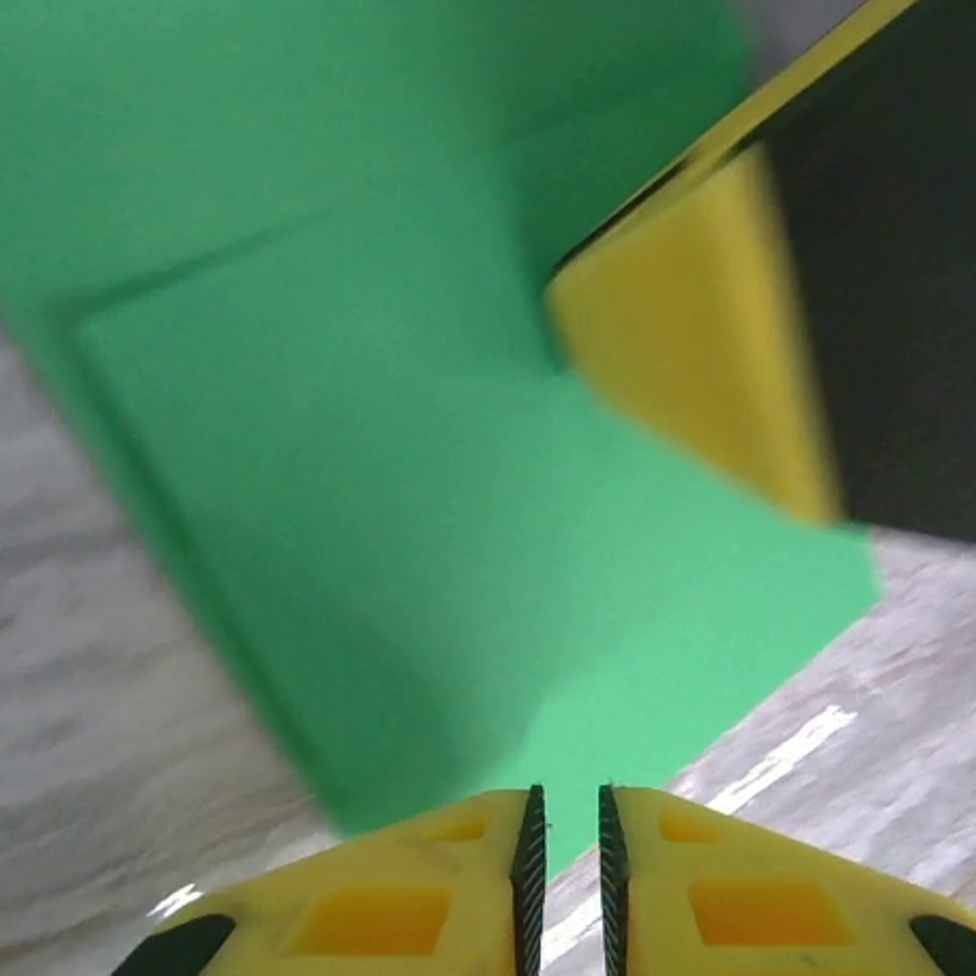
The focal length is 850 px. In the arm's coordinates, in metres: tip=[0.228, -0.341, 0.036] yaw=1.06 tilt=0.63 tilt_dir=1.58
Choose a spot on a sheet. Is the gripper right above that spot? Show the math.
Sheet: pixel (357, 427)
Where the gripper would land: (486, 762)
Error right in the picture ≈ -0.016 m
Error up in the picture ≈ 0.044 m
Picture right, in the arm's axes = (cos(yaw), sin(yaw)) = (cos(1.06), sin(1.06)) = (0.489, 0.872)
Picture up, in the arm's axes = (-sin(yaw), cos(yaw)) = (-0.872, 0.489)
Move = error right * picture right + error up * picture up = -0.016 * (0.489, 0.872) + 0.044 * (-0.872, 0.489) = (-0.046, 0.008) m
New position = tip + move = (0.228, -0.341) + (-0.046, 0.008) = (0.182, -0.333) m
Length of the move = sqrt((-0.046)^2 + 0.008^2) = 0.047 m
Lined up (within 0.02 m)? 0.047 >= 0.02, so no
